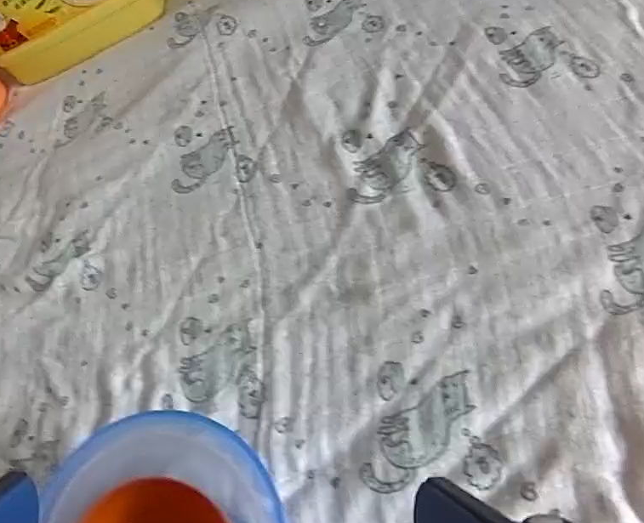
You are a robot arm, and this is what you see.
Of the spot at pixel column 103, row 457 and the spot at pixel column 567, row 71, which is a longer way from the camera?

The spot at pixel column 567, row 71.

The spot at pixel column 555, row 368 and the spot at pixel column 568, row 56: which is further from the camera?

The spot at pixel column 568, row 56.

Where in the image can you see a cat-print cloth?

column 456, row 238

